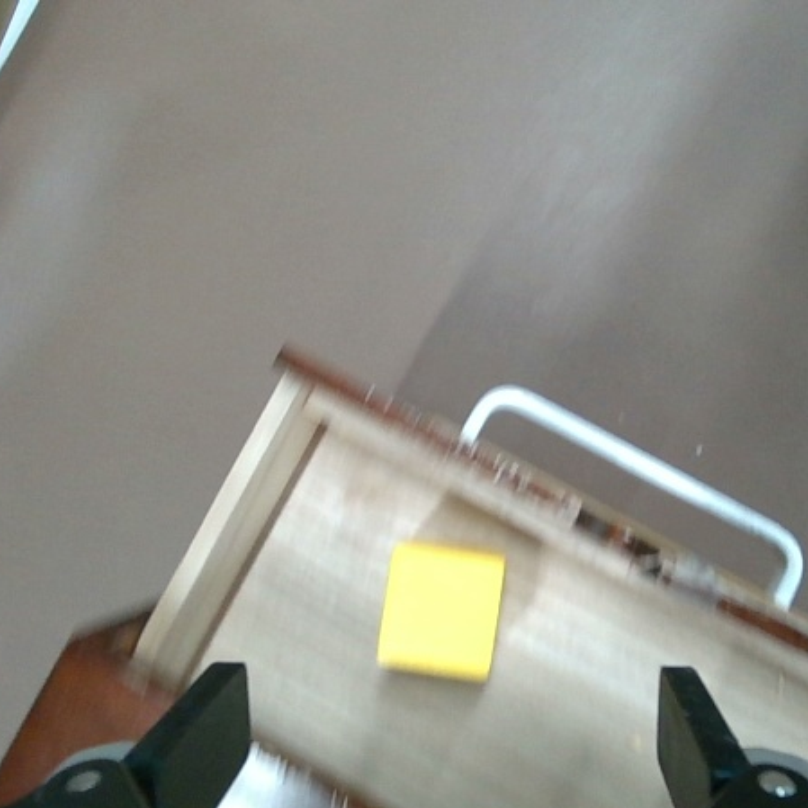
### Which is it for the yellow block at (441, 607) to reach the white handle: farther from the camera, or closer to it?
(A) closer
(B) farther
B

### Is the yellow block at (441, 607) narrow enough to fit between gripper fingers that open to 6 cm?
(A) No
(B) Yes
B

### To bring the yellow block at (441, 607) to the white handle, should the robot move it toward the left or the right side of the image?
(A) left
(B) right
B

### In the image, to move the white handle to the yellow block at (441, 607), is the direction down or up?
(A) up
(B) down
B

